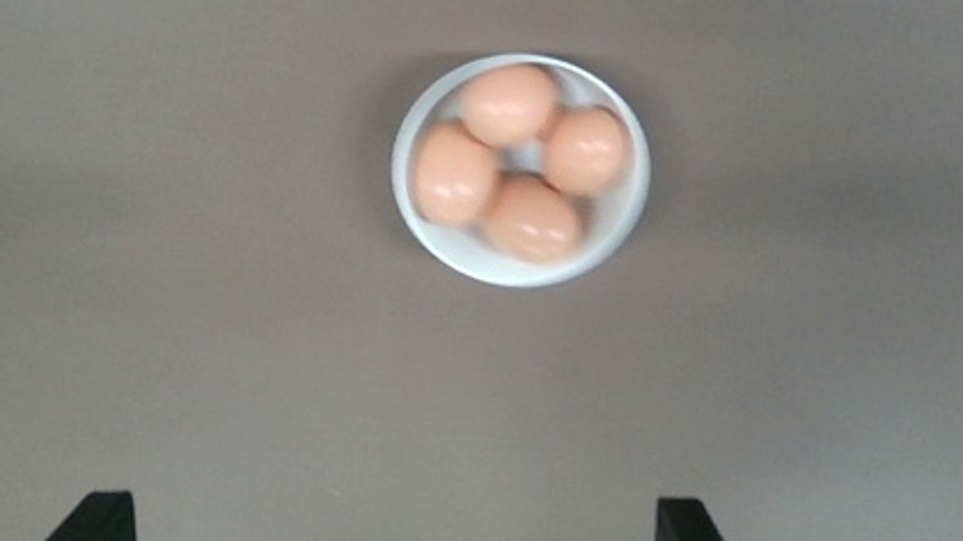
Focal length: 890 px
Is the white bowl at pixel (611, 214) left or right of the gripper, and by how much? 87 mm to the right.
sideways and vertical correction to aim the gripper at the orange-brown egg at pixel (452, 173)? 9 mm to the right, 39 mm up.
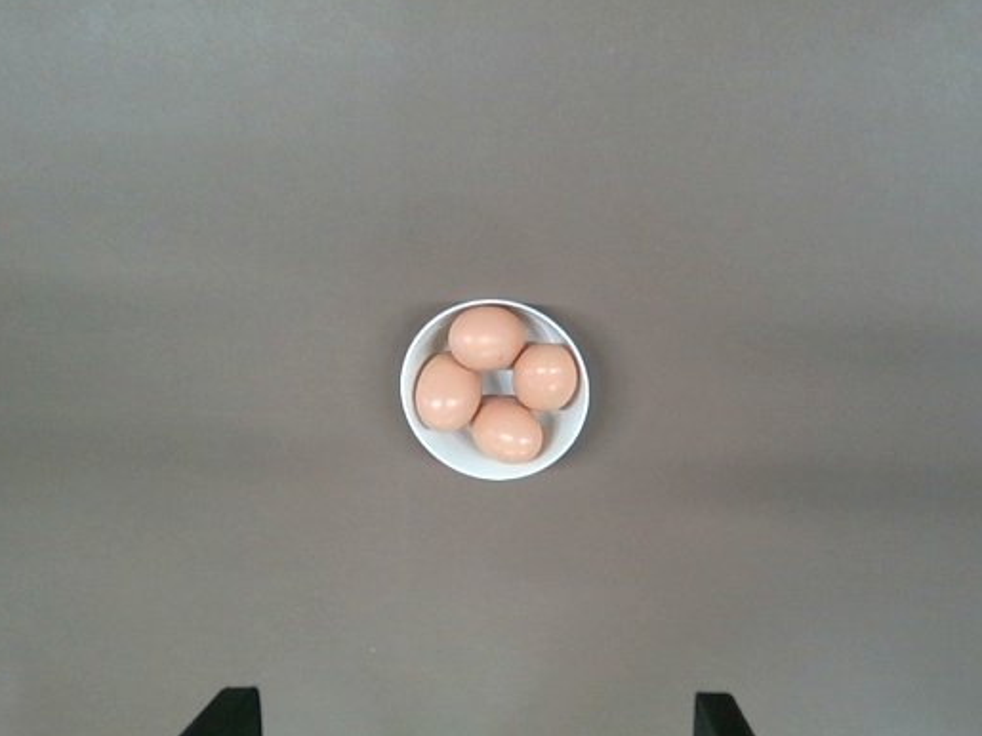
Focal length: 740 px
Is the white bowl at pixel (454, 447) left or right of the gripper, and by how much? 37 mm to the left.
